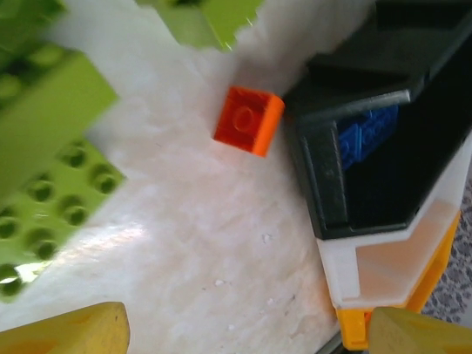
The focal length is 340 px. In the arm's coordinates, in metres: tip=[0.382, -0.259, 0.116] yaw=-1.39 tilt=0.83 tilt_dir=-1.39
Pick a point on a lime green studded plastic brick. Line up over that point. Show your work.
Lime green studded plastic brick: pixel (17, 241)
Spot straight below the gripper: (88, 206)
Gap right in the picture ~ -0.033 m
Gap up in the picture ~ 0.006 m, after correcting for the viewing angle (in raw pixels, the point is below the landing spot)
Picture right, in the arm's axes = (cos(yaw), sin(yaw)) = (cos(-1.39), sin(-1.39)) = (0.180, -0.984)
Picture up, in the arm's axes = (-sin(yaw), cos(yaw)) = (0.984, 0.180)
Move = gap right * picture right + gap up * picture up = -0.033 * (0.180, -0.984) + 0.006 * (0.984, 0.180) = (0.000, 0.034) m
Goal = tip + move = (0.382, -0.259) + (0.000, 0.034) = (0.382, -0.225) m
Length of the move = sqrt(0.000**2 + 0.034**2) = 0.034 m
Lined up to begin with (within 0.02 m)? 0.034 >= 0.02, so no
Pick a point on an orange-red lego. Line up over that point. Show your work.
Orange-red lego: pixel (251, 114)
Spot straight below the gripper: (88, 206)
Gap right in the picture ~ 0.082 m
Gap up in the picture ~ 0.032 m
Picture right, in the arm's axes = (cos(yaw), sin(yaw)) = (cos(-1.39), sin(-1.39)) = (0.180, -0.984)
Picture up, in the arm's axes = (-sin(yaw), cos(yaw)) = (0.984, 0.180)
Move = gap right * picture right + gap up * picture up = 0.082 * (0.180, -0.984) + 0.032 * (0.984, 0.180) = (0.046, -0.075) m
Goal = tip + move = (0.382, -0.259) + (0.046, -0.075) = (0.428, -0.334) m
Length of the move = sqrt(0.046**2 + (-0.075)**2) = 0.088 m
Lined up to begin with (within 0.02 m)? 0.088 >= 0.02, so no
